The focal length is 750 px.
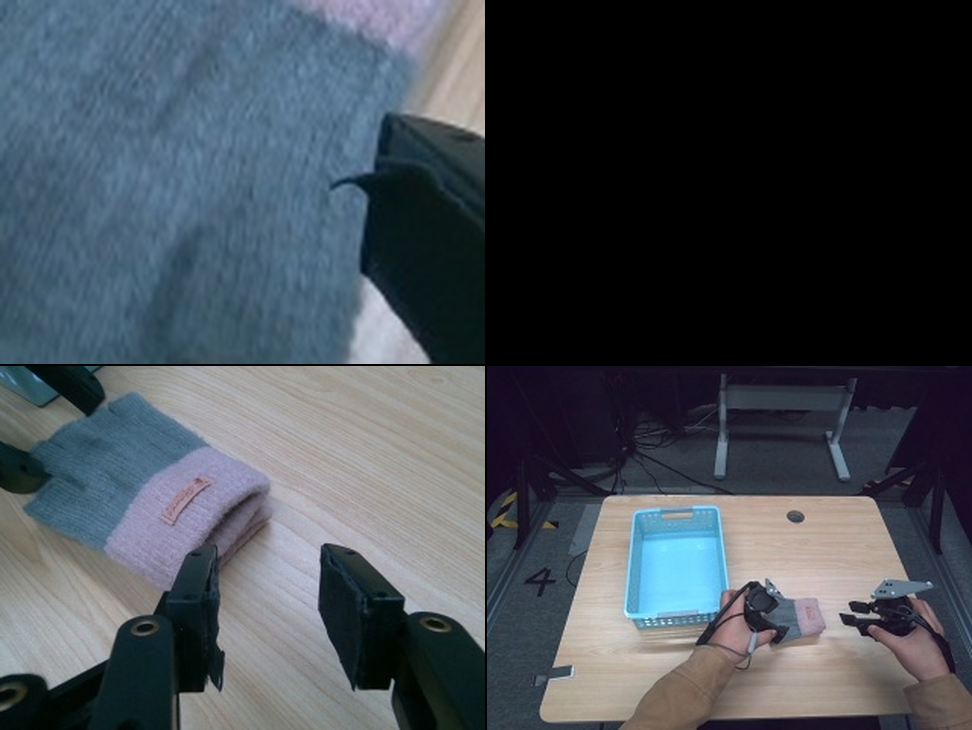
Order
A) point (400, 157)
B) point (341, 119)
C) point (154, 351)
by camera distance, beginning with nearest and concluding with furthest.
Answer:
point (400, 157), point (154, 351), point (341, 119)

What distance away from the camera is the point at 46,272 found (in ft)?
0.43

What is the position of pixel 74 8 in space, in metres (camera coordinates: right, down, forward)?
(-0.034, -0.035, 0.148)

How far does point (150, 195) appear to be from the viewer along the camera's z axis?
14.1 centimetres

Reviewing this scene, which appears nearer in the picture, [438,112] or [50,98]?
[50,98]

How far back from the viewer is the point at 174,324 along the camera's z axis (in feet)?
0.45

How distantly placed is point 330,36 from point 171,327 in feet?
0.23

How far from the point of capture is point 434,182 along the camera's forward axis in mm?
95

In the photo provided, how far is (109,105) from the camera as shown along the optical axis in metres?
0.14

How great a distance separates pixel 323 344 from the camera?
142mm

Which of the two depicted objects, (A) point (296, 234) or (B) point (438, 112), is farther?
(B) point (438, 112)

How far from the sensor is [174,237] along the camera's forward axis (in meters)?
0.14

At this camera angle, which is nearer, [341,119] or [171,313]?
[171,313]

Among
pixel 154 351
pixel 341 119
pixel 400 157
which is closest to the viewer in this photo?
pixel 400 157

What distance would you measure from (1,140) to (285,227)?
2.20 inches

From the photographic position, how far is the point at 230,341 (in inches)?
5.38

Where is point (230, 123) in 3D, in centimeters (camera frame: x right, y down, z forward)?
(-0.3, -1.2, 15.1)

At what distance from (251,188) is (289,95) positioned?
2.2 centimetres

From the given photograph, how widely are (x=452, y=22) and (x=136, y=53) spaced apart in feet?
0.24

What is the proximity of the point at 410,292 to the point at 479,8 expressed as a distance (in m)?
0.10

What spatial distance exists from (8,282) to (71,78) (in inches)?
1.63

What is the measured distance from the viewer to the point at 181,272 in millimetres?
139

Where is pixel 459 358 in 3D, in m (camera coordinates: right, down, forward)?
(0.024, 0.020, 0.090)
